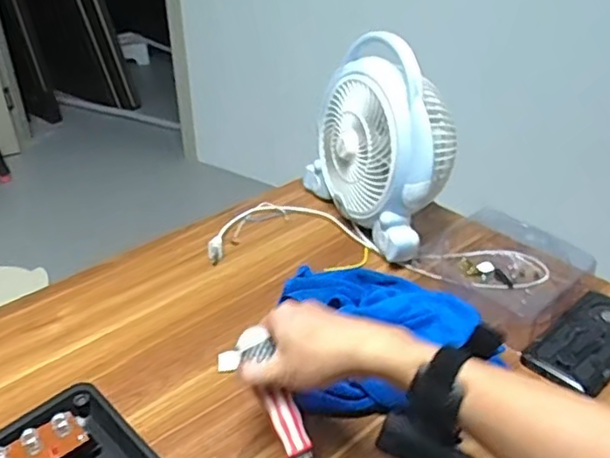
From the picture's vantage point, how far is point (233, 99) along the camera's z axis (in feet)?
8.240

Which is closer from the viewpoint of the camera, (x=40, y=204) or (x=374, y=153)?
(x=374, y=153)

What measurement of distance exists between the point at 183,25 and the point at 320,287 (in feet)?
7.143

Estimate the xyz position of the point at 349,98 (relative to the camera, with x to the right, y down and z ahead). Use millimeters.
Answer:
(60, -178, 831)

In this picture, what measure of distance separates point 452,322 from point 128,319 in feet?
1.205

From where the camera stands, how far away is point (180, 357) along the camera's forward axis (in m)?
0.656

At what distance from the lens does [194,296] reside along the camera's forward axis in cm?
74.3

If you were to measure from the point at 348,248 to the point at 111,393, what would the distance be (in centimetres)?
37.6

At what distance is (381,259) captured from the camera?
0.816 m

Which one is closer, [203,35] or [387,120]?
[387,120]

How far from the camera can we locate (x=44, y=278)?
1275 mm

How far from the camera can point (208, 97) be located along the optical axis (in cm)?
263.0

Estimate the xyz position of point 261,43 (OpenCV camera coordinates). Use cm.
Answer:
(-15.8, -67.8, 222.9)

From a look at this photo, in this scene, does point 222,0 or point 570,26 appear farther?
point 222,0

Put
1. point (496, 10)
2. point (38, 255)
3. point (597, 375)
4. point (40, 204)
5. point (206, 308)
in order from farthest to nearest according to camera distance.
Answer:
point (40, 204) → point (38, 255) → point (496, 10) → point (206, 308) → point (597, 375)

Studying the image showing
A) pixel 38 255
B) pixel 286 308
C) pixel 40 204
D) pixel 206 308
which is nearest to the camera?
pixel 286 308

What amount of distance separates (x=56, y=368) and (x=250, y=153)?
1.961m

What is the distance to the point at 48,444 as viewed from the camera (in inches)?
19.49

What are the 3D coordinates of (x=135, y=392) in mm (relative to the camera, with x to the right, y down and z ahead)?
(-170, 164, 614)

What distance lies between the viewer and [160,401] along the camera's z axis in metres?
0.607

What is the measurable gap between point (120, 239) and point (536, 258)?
1.816 m

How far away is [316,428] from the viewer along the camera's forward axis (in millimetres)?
590

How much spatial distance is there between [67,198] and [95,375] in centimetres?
208.7
